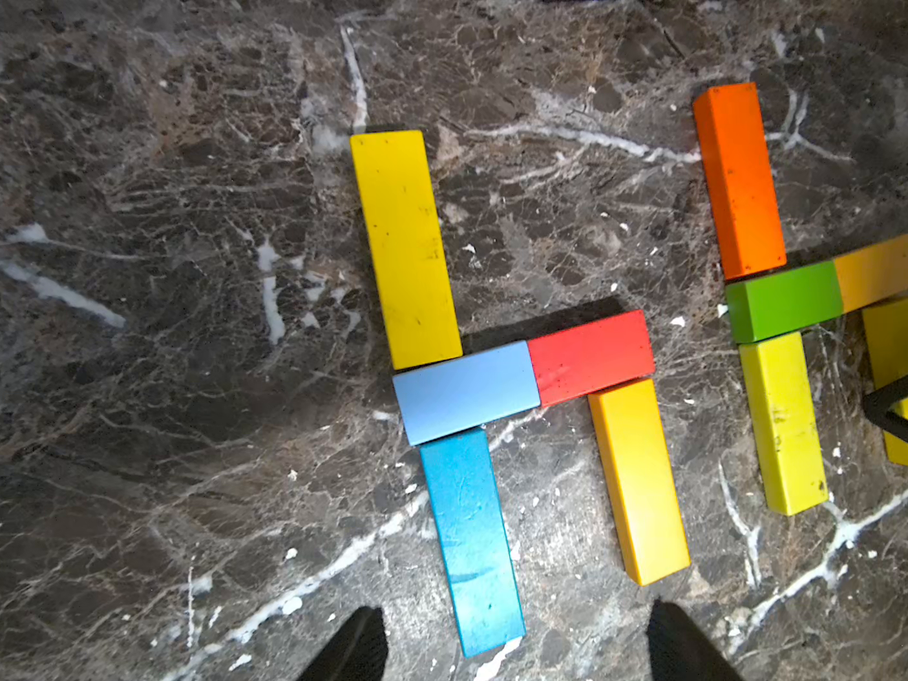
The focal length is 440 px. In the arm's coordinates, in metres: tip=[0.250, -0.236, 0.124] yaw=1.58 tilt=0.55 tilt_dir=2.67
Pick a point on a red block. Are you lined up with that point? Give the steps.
Red block: pixel (592, 356)
Spot straight below the gripper: (450, 505)
Error right in the picture ~ 0.066 m
Error up in the picture ~ 0.060 m
Picture right, in the arm's axes = (cos(yaw), sin(yaw)) = (cos(1.58), sin(1.58)) = (-0.009, 1.000)
Picture up, in the arm's axes = (-sin(yaw), cos(yaw)) = (-1.000, -0.009)
Move = error right * picture right + error up * picture up = 0.066 * (-0.009, 1.000) + 0.060 * (-1.000, -0.009) = (-0.061, 0.065) m
New position = tip + move = (0.250, -0.236) + (-0.061, 0.065) = (0.189, -0.171) m
Distance to move = sqrt((-0.061)**2 + 0.065**2) = 0.089 m
Lined up (within 0.02 m)? 0.089 >= 0.02, so no
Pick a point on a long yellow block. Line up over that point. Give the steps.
Long yellow block: pixel (631, 440)
Spot straight below the gripper: (450, 505)
Error right in the picture ~ 0.086 m
Error up in the picture ~ 0.023 m
Picture right, in the arm's axes = (cos(yaw), sin(yaw)) = (cos(1.58), sin(1.58)) = (-0.009, 1.000)
Picture up, in the arm's axes = (-sin(yaw), cos(yaw)) = (-1.000, -0.009)
Move = error right * picture right + error up * picture up = 0.086 * (-0.009, 1.000) + 0.023 * (-1.000, -0.009) = (-0.024, 0.086) m
New position = tip + move = (0.250, -0.236) + (-0.024, 0.086) = (0.226, -0.150) m
Distance to move = sqrt((-0.024)**2 + 0.086**2) = 0.089 m
Already lined up (within 0.02 m)? 0.089 >= 0.02, so no
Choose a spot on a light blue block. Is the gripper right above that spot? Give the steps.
Light blue block: pixel (458, 394)
Spot straight below the gripper: (450, 505)
Error right in the picture ~ 0.003 m
Error up in the picture ~ 0.045 m
Picture right, in the arm's axes = (cos(yaw), sin(yaw)) = (cos(1.58), sin(1.58)) = (-0.009, 1.000)
Picture up, in the arm's axes = (-sin(yaw), cos(yaw)) = (-1.000, -0.009)
Move = error right * picture right + error up * picture up = 0.003 * (-0.009, 1.000) + 0.045 * (-1.000, -0.009) = (-0.045, 0.003) m
New position = tip + move = (0.250, -0.236) + (-0.045, 0.003) = (0.205, -0.233) m
Distance to move = sqrt((-0.045)**2 + 0.003**2) = 0.045 m
Lined up (within 0.02 m)? 0.045 >= 0.02, so no
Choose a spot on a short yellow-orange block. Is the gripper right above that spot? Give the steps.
Short yellow-orange block: pixel (897, 329)
Spot straight below the gripper: (450, 505)
Error right in the picture ~ 0.262 m
Error up in the picture ~ 0.078 m
Picture right, in the arm's axes = (cos(yaw), sin(yaw)) = (cos(1.58), sin(1.58)) = (-0.009, 1.000)
Picture up, in the arm's axes = (-sin(yaw), cos(yaw)) = (-1.000, -0.009)
Move = error right * picture right + error up * picture up = 0.262 * (-0.009, 1.000) + 0.078 * (-1.000, -0.009) = (-0.080, 0.261) m
New position = tip + move = (0.250, -0.236) + (-0.080, 0.261) = (0.170, 0.025) m
Distance to move = sqrt((-0.080)**2 + 0.261**2) = 0.273 m
Lined up (within 0.02 m)? 0.273 >= 0.02, so no
